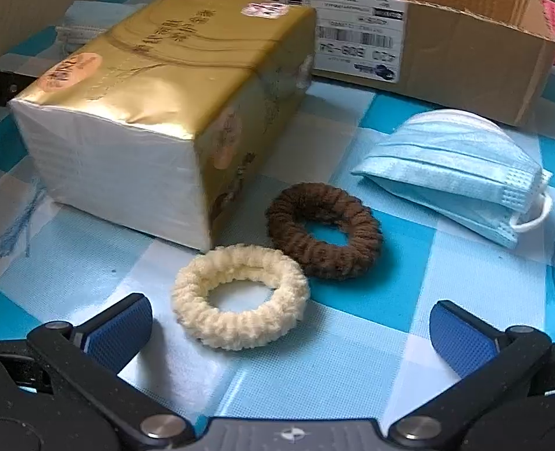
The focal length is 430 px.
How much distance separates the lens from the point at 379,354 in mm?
148

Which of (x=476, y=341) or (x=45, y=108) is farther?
(x=45, y=108)

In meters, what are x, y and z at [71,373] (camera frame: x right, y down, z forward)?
(-0.038, 0.028, 0.071)

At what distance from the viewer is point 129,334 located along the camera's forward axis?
12.1cm

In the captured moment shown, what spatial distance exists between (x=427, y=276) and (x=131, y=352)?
118mm

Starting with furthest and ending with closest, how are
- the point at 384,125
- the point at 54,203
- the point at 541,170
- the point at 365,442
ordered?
the point at 384,125 → the point at 54,203 → the point at 541,170 → the point at 365,442

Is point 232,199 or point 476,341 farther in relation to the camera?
point 232,199

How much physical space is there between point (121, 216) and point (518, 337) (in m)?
0.157

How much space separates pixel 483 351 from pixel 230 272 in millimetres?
96

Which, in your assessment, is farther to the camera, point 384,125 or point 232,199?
point 384,125

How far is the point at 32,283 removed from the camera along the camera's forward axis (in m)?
0.166

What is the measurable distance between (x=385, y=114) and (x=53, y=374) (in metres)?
0.224

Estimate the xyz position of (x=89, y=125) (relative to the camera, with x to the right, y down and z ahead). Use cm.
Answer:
(-6.9, -3.6, 14.6)

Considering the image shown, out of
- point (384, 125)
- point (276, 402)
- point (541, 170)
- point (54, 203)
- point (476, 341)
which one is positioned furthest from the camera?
point (384, 125)

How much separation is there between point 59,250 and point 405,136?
0.557ft

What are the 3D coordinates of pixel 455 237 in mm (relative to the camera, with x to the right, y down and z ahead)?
(80, 6, 184)

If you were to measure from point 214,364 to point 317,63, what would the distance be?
7.68 inches

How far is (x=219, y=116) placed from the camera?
14.7cm

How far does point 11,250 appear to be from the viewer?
0.177 meters

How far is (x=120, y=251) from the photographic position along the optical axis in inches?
7.02

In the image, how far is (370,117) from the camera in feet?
0.797

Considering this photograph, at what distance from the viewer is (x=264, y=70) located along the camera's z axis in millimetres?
171

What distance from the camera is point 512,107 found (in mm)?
229
